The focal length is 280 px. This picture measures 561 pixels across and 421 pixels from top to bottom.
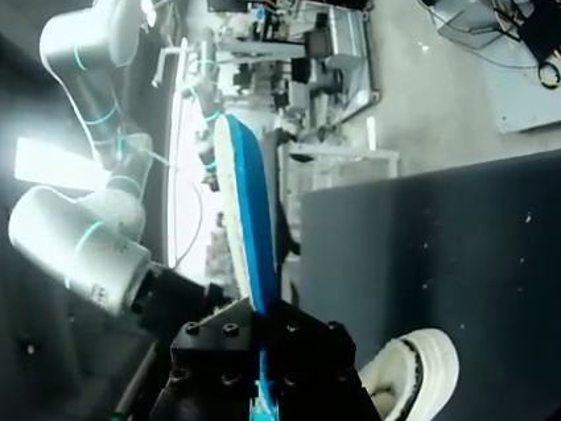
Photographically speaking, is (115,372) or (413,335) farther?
(115,372)

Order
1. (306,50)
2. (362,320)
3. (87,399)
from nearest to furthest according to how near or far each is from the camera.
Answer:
(362,320) → (306,50) → (87,399)

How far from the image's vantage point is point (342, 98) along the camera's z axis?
6.916ft

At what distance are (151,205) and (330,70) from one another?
406.0cm

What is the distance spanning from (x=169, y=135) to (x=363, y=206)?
4990 mm

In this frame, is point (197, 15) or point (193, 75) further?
point (197, 15)

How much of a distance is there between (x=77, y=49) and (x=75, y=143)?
317.0cm

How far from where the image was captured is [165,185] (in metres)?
4.828

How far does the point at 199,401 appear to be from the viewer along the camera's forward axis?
6.1cm

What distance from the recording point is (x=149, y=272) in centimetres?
29.5

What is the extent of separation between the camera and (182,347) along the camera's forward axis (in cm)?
7.1

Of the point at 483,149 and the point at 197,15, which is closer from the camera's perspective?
the point at 483,149

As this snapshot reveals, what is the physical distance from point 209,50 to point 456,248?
1897 mm

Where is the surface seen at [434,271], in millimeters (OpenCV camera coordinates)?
(152, 60, 239)

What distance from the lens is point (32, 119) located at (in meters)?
1.760

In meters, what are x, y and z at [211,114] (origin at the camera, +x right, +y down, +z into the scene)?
(-0.374, -0.532, 1.442)

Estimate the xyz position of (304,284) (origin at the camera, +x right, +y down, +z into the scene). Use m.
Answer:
(0.067, 0.205, 0.755)

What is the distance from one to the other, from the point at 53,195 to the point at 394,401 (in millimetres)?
431

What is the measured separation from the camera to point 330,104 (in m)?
2.430

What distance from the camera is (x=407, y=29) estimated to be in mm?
1231

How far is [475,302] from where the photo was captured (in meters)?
0.179

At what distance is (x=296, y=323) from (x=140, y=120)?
210.80 inches

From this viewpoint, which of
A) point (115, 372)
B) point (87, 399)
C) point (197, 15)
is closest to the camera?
point (87, 399)
